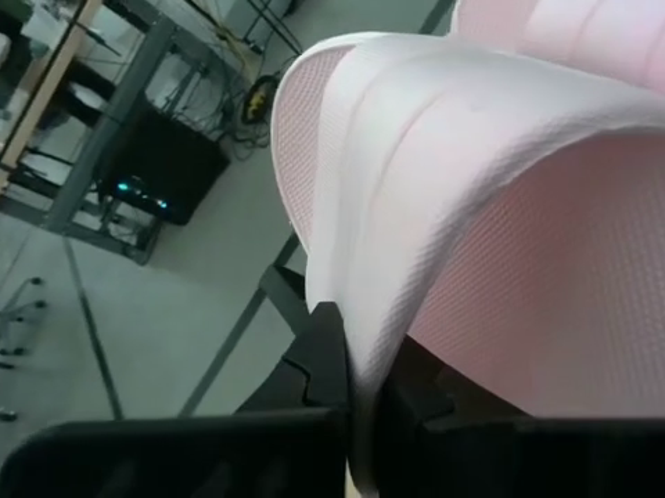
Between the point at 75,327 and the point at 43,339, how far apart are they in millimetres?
488

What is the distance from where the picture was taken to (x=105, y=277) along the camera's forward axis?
9.195 feet

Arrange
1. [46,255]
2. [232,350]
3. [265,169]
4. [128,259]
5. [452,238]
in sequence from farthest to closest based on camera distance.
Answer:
[46,255] → [128,259] → [265,169] → [232,350] → [452,238]

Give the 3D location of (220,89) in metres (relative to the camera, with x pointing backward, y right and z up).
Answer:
(-2.371, -0.596, 0.853)

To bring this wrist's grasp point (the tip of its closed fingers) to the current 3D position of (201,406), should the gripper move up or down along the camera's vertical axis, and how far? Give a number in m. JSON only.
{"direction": "down", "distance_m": 0.630}

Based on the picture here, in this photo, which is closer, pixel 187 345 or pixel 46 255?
pixel 187 345

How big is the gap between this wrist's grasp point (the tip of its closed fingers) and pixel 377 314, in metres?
0.033

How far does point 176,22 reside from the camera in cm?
207.6

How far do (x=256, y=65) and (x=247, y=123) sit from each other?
1.113 ft

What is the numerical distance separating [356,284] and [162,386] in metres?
2.171

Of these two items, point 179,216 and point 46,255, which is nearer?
point 179,216

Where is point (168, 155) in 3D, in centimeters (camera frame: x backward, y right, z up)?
(-212.4, -78.9, 44.9)

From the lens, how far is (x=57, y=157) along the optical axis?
2.322 metres

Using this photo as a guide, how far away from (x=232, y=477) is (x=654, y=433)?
34 mm

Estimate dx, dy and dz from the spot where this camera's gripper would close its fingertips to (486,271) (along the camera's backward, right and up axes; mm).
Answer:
(-15, 36, 14)

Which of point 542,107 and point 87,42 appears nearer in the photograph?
point 542,107

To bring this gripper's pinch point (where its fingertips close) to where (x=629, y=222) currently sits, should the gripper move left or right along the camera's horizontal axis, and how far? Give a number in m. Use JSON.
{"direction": "right", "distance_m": 0.062}

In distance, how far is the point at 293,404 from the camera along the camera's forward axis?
0.061m

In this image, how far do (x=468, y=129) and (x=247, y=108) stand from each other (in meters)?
2.319

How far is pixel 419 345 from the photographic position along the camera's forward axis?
3.26 inches

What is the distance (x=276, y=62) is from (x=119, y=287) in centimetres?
157.9

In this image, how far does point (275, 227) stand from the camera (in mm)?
1907

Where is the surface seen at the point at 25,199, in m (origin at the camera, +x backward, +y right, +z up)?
(-2.141, -1.515, 0.243)

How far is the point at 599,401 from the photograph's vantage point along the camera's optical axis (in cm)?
12.1

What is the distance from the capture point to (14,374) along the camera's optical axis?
3172 mm

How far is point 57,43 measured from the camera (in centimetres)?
185.6

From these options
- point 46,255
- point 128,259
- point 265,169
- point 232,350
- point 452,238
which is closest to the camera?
point 452,238
